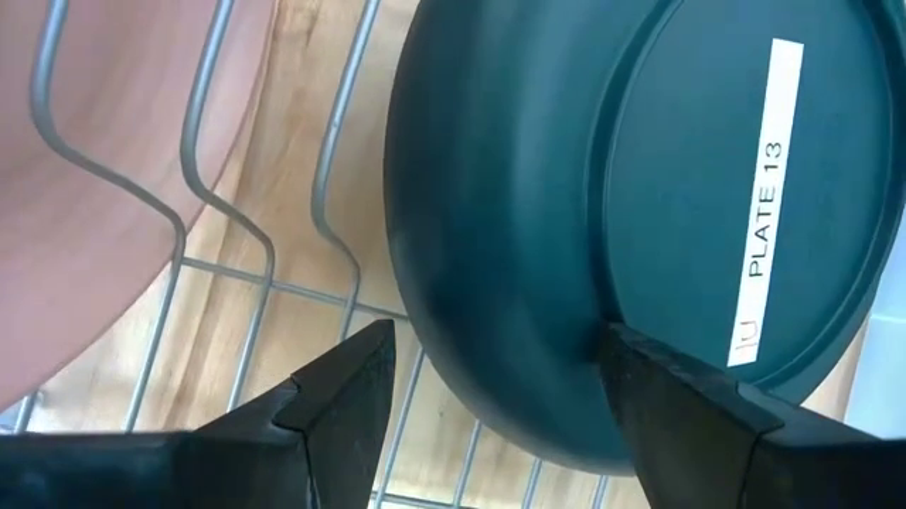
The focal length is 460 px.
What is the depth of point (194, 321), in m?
0.156
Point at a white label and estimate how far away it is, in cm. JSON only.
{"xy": [765, 212], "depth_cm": 12.0}
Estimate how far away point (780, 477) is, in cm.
5.5
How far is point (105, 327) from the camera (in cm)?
15.0
